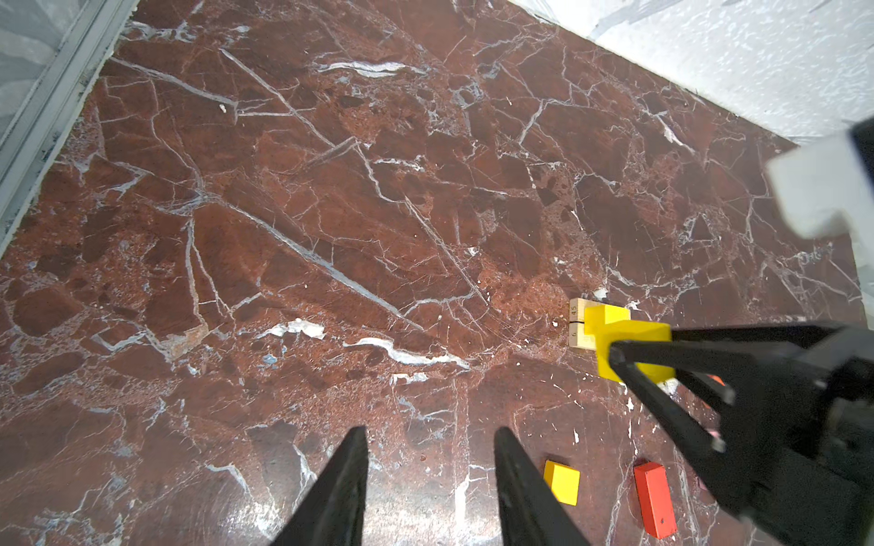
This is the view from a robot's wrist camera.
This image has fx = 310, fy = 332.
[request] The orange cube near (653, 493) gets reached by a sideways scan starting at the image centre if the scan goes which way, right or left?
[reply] right
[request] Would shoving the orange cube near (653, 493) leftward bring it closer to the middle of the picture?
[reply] yes
